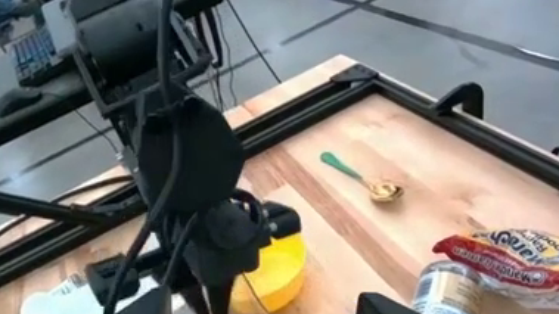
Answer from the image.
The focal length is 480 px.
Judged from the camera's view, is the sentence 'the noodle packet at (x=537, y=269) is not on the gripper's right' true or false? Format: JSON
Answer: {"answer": "false"}
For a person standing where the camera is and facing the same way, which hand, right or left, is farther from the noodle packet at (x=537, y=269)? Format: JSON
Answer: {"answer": "left"}
